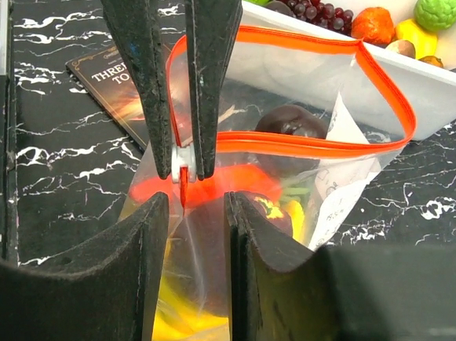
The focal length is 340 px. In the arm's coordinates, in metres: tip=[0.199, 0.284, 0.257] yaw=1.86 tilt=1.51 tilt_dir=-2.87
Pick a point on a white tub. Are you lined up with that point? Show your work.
White tub: at (443, 92)
Spot straight below the gripper: (195, 197)
Gap right in the image ≈ 0.335 m
Gap up in the image ≈ 0.246 m
Image right, in the arm's axes = (cos(yaw), sin(yaw)) = (cos(1.86), sin(1.86)) = (-0.285, 0.958)
Image up, in the arm's axes = (-sin(yaw), cos(yaw)) = (-0.958, -0.285)
Move = gap right × image right + gap up × image up = 0.335 × (-0.285, 0.958) + 0.246 × (-0.958, -0.285) = (-0.331, 0.251) m
Goal = tip + move = (0.199, 0.284) + (-0.331, 0.251) = (-0.132, 0.535) m
Distance to move = √((-0.331)² + 0.251²) = 0.415 m
Lined up (within 0.02 m)? 0.415 ≥ 0.02, so no
